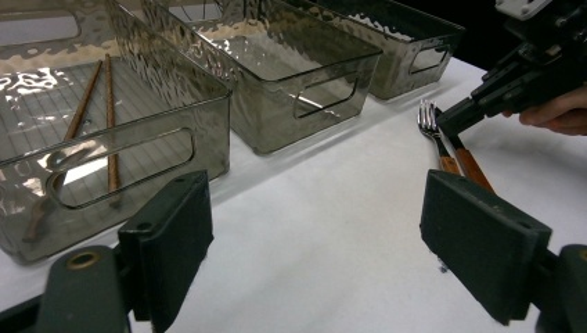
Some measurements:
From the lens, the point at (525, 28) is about 258 mm away.
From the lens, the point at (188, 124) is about 197 mm away.
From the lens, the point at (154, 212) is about 73 mm away.
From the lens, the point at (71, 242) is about 186 mm away.
